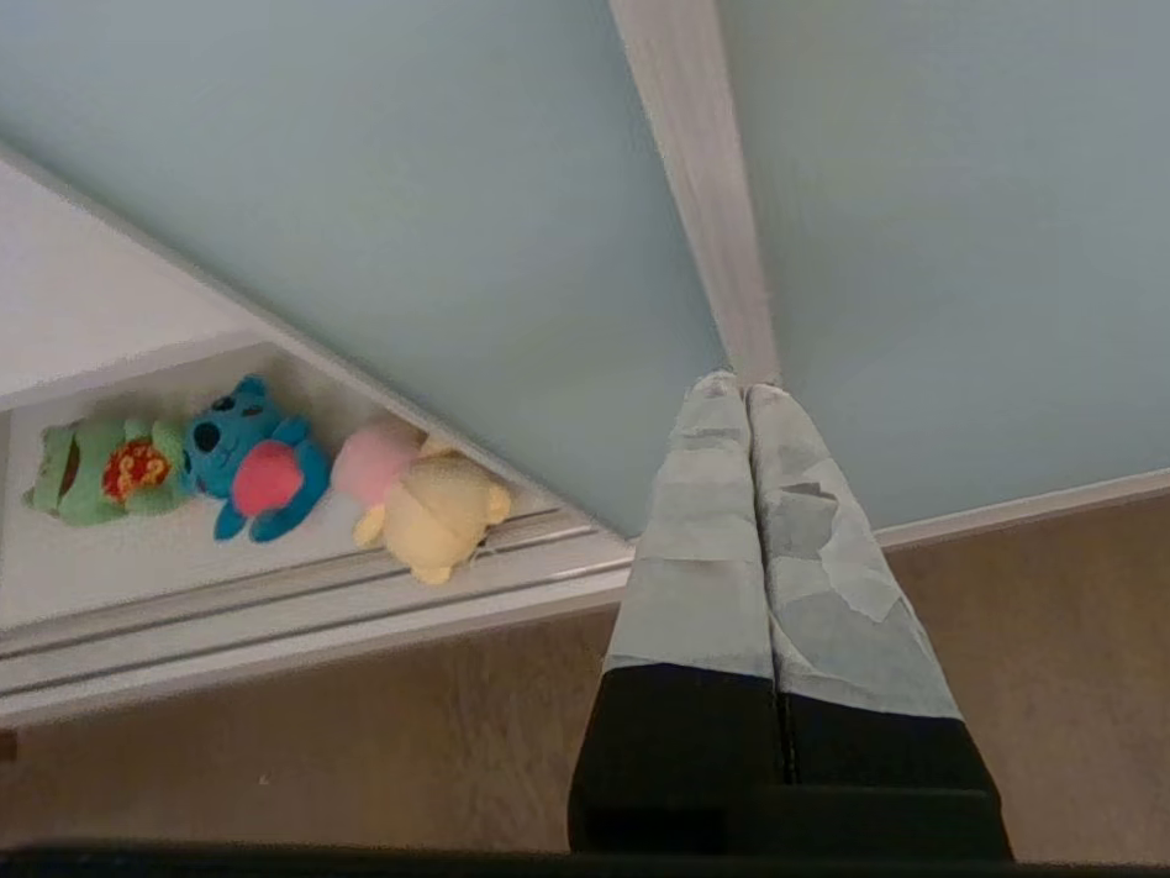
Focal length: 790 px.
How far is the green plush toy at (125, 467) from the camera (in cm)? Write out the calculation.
Real span ≈ 16.1 cm
Opposite edges: (37, 479), (181, 461)
Span in the image = √((181 − 37)² + (479 − 461)²) = 145 px
Depth = focal length × real span ÷ span in the image = 790 × 16.1 ÷ 145 = 87.7 cm
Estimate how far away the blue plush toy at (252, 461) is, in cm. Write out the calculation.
Real span ≈ 13.4 cm
Opposite edges: (200, 492), (308, 430)
Span in the image = √((308 − 200)² + (492 − 430)²) = 125 px
Depth = focal length × real span ÷ span in the image = 790 × 13.4 ÷ 125 = 84.7 cm
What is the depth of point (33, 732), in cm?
96.7
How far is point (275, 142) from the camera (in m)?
0.197
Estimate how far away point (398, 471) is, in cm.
81.1
